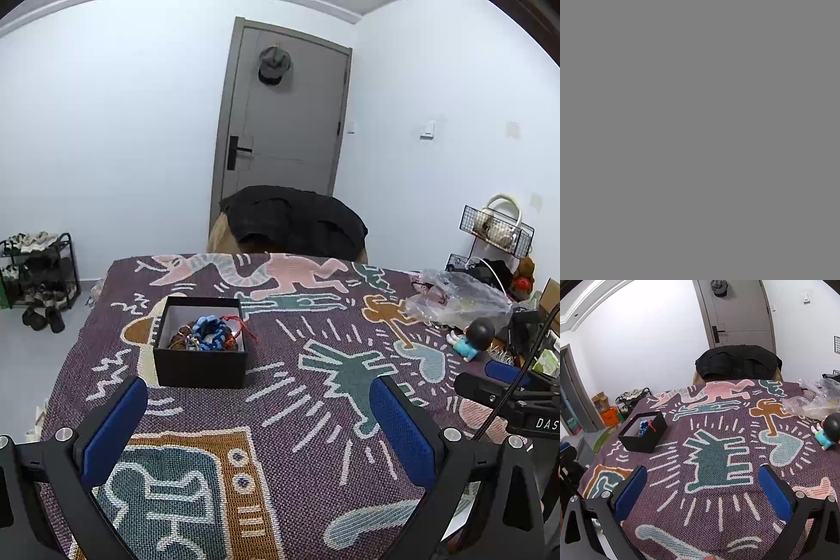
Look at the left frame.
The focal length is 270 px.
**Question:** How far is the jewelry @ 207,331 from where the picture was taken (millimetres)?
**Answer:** Estimated at 332 millimetres.

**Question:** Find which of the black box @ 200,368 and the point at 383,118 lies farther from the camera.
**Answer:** It's the point at 383,118.

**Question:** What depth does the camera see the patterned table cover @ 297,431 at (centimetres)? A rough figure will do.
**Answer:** Its depth is about 25 centimetres.

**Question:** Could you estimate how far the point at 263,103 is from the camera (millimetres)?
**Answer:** 1476 millimetres or so.

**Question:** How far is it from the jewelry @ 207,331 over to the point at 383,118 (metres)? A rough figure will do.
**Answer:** roughly 1.60 metres

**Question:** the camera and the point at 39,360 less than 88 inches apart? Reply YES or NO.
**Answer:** YES

